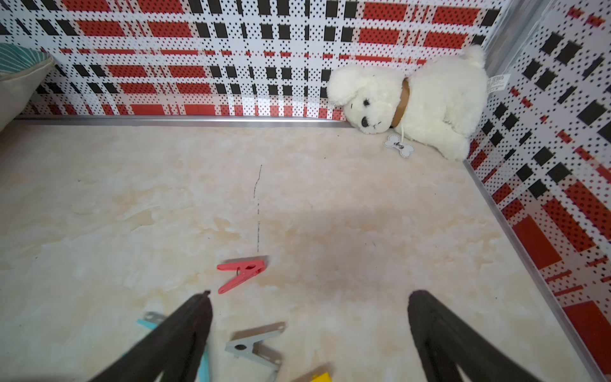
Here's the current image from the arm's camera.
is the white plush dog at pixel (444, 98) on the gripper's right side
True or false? true
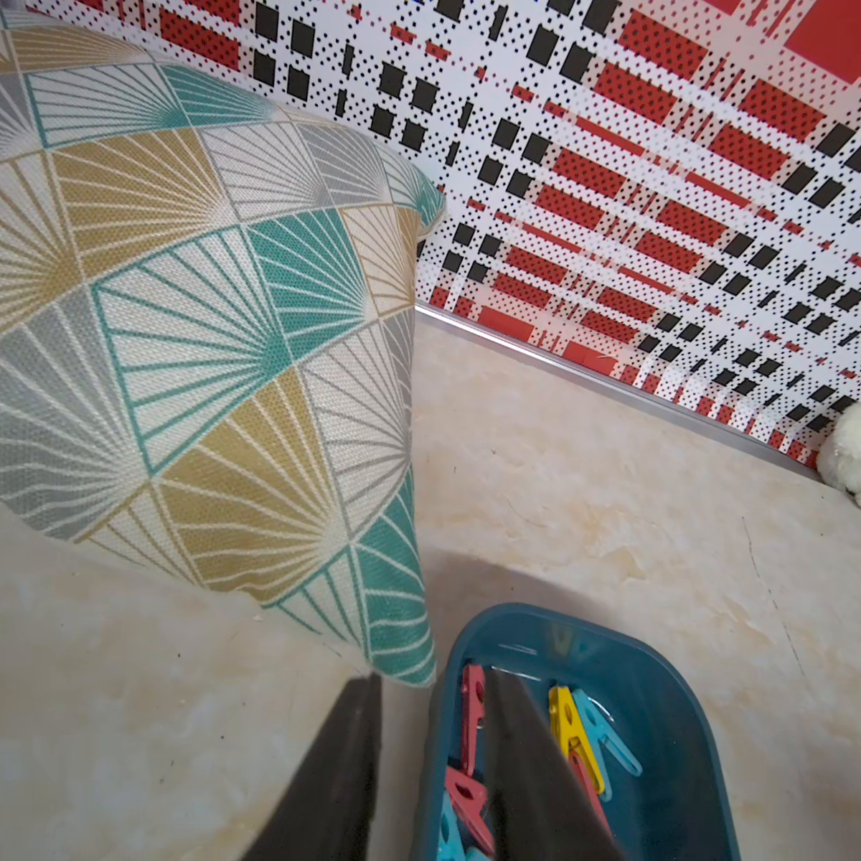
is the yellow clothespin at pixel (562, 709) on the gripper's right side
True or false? true
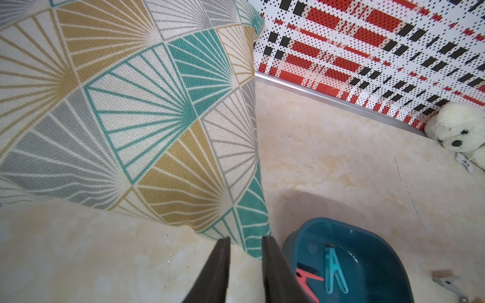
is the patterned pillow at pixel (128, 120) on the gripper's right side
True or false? false
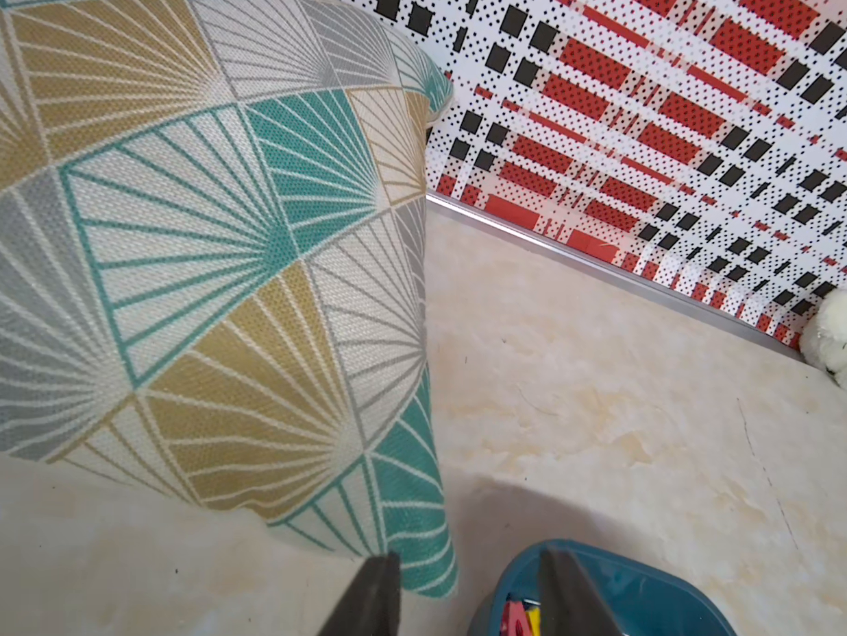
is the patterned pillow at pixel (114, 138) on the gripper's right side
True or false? false
